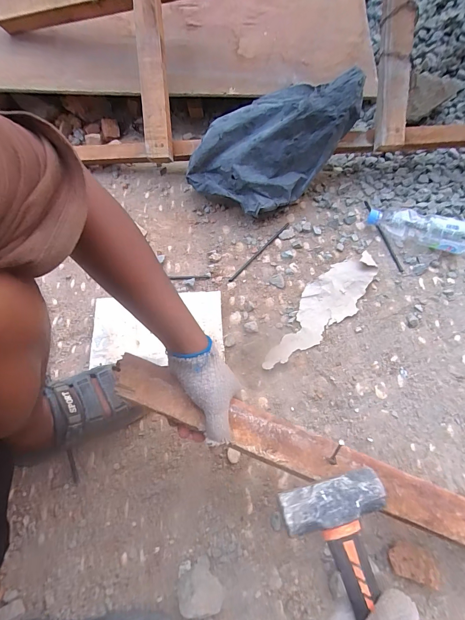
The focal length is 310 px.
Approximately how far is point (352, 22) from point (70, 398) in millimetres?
1228

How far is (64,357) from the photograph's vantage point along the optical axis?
634 millimetres

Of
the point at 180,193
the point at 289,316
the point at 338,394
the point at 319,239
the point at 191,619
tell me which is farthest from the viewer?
the point at 180,193

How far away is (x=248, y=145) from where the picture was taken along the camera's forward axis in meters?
0.687

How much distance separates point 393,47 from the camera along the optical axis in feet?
2.190

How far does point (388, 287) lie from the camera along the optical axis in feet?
2.176

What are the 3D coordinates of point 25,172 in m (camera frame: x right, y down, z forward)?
(-0.151, -0.100, 0.229)

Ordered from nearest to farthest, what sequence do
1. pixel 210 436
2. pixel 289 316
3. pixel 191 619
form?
pixel 210 436 < pixel 191 619 < pixel 289 316

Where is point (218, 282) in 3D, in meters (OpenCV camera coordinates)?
(-0.031, -0.061, 0.698)

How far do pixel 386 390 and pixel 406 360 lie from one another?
0.072 meters

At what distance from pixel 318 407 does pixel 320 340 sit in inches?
4.99

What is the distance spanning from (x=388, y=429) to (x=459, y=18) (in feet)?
3.529

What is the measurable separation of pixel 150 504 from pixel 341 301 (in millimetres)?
506

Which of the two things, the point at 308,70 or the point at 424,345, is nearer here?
the point at 424,345

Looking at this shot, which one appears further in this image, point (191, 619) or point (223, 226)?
point (223, 226)

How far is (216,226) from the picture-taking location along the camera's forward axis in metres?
0.773

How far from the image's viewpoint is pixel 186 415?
397 mm

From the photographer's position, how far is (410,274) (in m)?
0.675

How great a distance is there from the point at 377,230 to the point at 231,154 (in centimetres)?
37.7

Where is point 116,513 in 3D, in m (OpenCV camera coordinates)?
(-0.188, 0.329, 0.510)

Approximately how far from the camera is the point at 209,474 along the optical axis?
532 millimetres

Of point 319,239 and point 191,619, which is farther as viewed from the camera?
point 319,239

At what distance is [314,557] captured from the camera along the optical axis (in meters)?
0.471
